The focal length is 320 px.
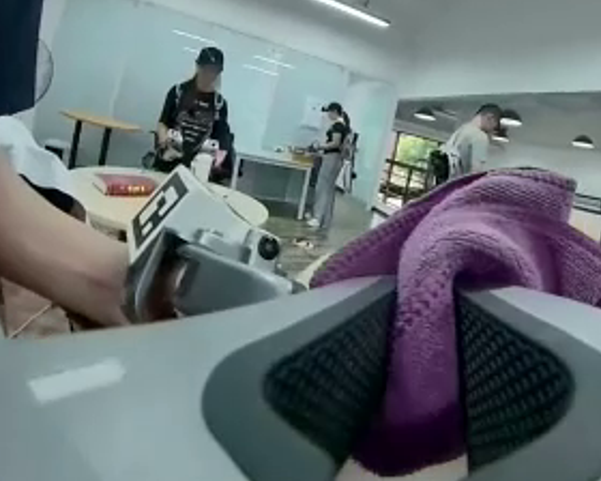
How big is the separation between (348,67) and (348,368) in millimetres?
5615

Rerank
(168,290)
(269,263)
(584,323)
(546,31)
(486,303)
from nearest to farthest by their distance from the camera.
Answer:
(584,323) < (486,303) < (168,290) < (269,263) < (546,31)

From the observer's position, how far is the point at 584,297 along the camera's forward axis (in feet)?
0.313

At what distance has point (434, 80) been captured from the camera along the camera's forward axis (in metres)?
4.248

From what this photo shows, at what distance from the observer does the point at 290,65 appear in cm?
472.2

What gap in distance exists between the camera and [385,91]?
519.6cm

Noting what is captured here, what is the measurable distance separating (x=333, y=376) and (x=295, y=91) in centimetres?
530.8

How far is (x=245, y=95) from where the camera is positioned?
473.5 centimetres

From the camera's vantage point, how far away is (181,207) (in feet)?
0.698

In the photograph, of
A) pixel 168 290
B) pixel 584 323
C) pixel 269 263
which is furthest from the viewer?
pixel 269 263

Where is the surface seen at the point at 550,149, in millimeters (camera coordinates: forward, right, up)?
(4309, 4225, 1328)

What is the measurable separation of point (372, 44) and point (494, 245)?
5.828m

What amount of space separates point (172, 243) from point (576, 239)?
7.85 inches

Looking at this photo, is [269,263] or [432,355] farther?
[269,263]

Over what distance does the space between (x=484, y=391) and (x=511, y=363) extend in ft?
0.069

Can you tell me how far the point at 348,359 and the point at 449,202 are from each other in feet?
0.198

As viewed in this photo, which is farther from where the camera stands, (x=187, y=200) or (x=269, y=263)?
(x=269, y=263)

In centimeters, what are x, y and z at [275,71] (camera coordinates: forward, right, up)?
(470.3, -51.5, 249.8)

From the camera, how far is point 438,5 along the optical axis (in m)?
3.666

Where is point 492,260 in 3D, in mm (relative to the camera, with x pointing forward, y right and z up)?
(94, 59, -10)

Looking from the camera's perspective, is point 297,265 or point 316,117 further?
point 316,117

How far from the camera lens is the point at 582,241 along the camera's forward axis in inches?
3.58

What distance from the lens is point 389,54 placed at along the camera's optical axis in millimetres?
4908
